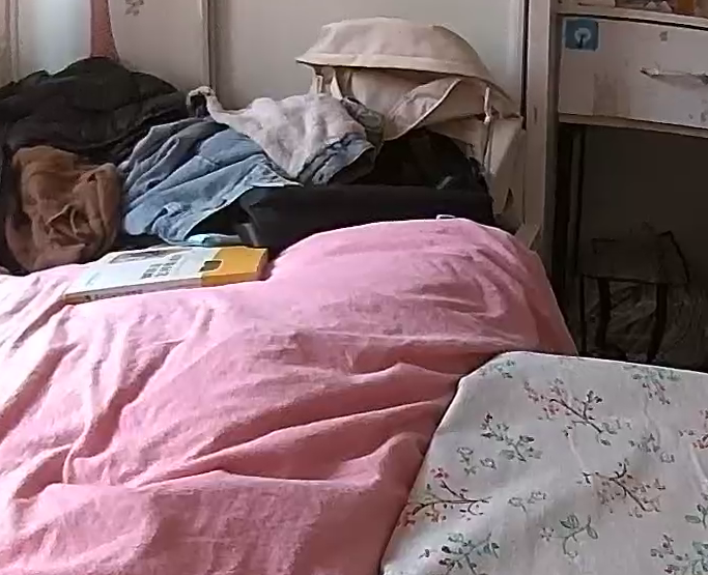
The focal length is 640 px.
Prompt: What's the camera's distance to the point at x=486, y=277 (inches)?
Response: Approx. 25.4 in.

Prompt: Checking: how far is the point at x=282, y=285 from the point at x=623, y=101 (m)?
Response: Approx. 0.759 m.

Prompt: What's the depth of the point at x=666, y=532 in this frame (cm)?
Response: Approx. 31.7 cm.

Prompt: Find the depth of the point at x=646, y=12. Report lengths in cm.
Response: Approx. 98.0 cm.

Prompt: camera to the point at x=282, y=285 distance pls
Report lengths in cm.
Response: Approx. 61.6 cm.

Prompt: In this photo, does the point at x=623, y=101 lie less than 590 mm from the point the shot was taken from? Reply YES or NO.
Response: NO.

